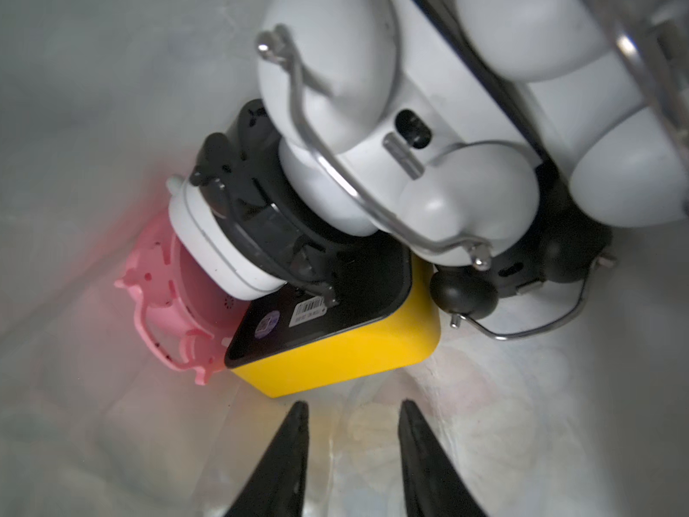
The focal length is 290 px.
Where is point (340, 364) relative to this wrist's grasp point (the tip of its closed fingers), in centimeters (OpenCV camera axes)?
(-0.3, 0.9, 7.3)

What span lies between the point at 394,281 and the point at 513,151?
7.5 centimetres

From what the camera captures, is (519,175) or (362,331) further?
(362,331)

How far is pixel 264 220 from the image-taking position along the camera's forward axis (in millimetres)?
130

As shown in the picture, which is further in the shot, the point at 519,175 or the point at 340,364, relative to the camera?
the point at 340,364

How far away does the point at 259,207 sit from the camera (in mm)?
129

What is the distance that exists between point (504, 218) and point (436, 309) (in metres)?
0.07

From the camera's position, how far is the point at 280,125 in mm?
91

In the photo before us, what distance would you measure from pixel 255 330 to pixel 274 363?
0.092 ft

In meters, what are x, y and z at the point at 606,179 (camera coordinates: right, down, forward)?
(0.078, -0.022, 0.085)

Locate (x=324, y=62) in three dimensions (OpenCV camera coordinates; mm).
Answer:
(-5, -51, 80)

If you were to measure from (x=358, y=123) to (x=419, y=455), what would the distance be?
0.09 m

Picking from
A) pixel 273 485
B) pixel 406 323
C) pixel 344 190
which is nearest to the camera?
pixel 273 485

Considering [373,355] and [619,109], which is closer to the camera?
[619,109]

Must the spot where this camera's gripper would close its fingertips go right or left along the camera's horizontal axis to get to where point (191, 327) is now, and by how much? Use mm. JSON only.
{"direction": "left", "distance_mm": 101}

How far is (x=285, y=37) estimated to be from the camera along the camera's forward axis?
0.08 meters

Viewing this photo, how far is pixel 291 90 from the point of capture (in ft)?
0.27

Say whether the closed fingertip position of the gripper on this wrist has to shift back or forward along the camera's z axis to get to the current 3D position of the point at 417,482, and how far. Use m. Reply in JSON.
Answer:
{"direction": "back", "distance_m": 0.020}

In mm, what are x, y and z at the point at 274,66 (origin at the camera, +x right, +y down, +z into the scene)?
(-20, -53, 83)

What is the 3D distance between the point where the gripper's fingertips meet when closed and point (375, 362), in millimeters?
69

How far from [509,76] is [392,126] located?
0.04 meters

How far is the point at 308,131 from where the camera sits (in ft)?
0.27

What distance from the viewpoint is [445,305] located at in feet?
0.48

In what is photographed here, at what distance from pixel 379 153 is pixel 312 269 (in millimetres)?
68

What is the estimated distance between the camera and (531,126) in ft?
0.31

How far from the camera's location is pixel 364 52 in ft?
0.26

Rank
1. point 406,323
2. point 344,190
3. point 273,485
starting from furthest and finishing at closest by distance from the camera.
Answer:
1. point 406,323
2. point 344,190
3. point 273,485
